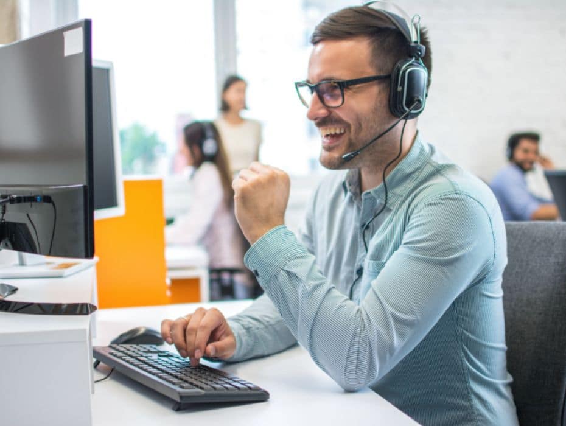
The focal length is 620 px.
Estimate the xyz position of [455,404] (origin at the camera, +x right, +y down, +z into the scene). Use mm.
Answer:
(275, 305, 994)

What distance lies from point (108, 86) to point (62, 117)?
0.54 meters

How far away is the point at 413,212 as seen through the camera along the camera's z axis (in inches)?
40.2

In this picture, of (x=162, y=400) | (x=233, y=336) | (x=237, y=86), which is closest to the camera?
(x=162, y=400)

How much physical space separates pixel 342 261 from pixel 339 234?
0.06 m

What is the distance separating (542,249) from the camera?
1071mm

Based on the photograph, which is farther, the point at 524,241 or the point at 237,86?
the point at 237,86

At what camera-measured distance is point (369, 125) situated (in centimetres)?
114

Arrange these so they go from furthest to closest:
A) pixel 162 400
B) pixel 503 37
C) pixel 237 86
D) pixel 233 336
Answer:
pixel 503 37
pixel 237 86
pixel 233 336
pixel 162 400

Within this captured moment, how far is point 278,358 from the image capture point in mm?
1091

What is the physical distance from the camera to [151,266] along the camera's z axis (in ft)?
5.50

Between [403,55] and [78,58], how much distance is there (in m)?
0.59

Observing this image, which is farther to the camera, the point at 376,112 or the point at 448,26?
the point at 448,26

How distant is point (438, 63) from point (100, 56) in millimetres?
2552

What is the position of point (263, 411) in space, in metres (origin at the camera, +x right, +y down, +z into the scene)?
(-0.03, 0.26, 0.82)

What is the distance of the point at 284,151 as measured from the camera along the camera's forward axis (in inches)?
191

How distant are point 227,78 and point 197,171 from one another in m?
0.76

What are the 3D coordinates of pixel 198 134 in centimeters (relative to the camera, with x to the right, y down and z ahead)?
(-54, -50, 399)

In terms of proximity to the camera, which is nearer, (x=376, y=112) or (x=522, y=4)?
(x=376, y=112)

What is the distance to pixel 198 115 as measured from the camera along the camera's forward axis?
4.60 m

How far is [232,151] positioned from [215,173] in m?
0.25

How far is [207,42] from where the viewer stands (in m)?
4.59

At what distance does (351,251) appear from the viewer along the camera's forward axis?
47.0 inches
